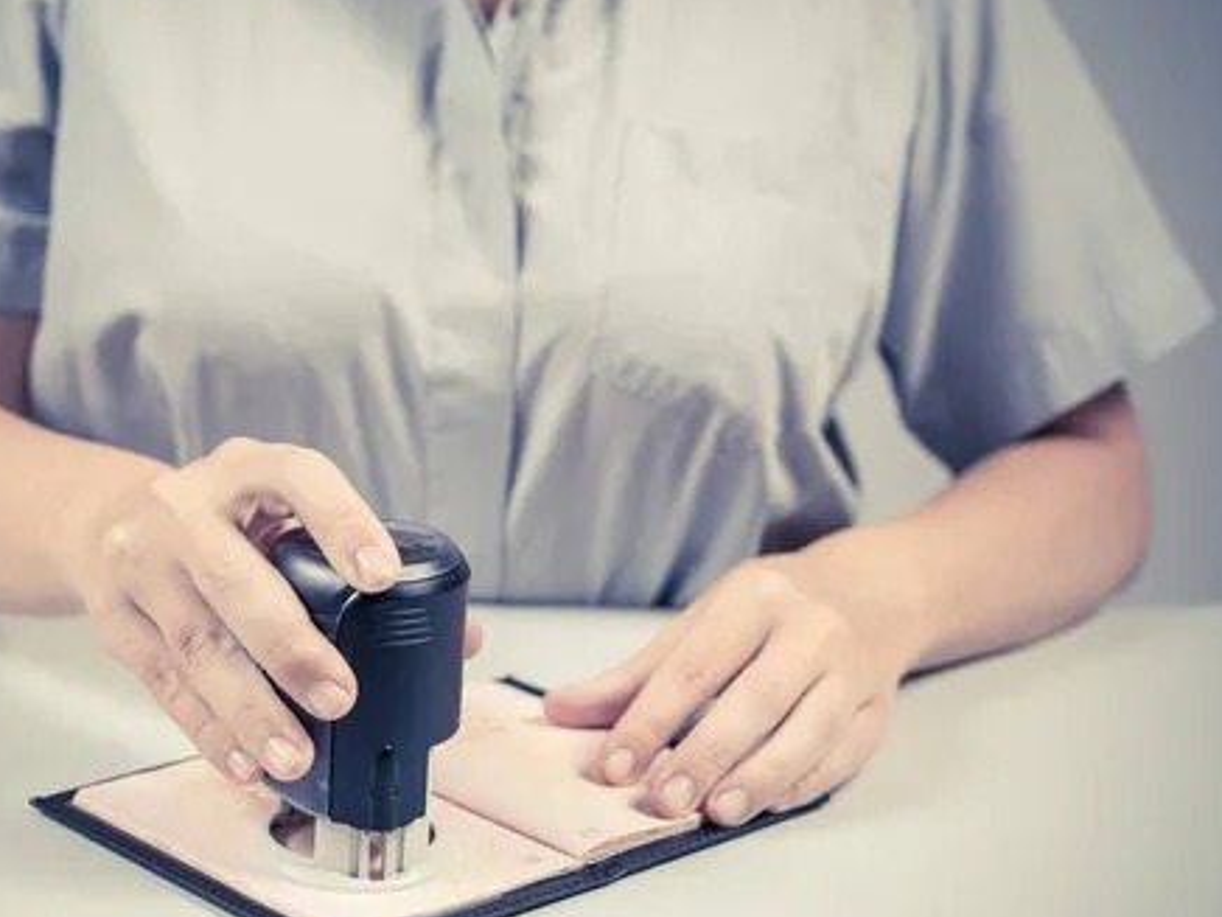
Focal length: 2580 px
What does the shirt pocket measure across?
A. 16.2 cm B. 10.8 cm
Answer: B
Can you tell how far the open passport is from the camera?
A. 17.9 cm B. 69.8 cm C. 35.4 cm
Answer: B
